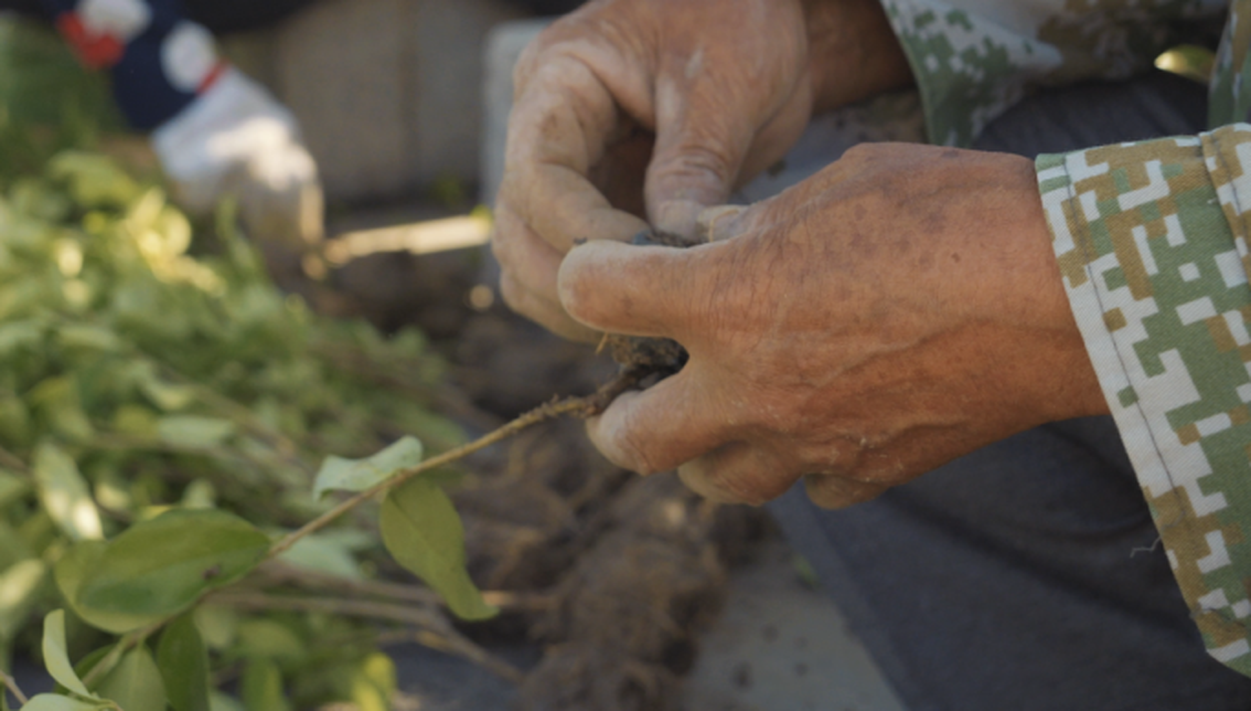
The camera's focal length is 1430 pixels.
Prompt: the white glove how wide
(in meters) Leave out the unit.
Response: 0.101

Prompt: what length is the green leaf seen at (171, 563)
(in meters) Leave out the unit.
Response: 0.062

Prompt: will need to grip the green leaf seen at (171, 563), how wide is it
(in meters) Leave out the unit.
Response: 0.030

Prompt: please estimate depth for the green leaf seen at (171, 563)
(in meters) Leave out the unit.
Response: 0.459

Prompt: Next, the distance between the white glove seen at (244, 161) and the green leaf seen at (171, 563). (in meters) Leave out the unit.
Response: 0.640

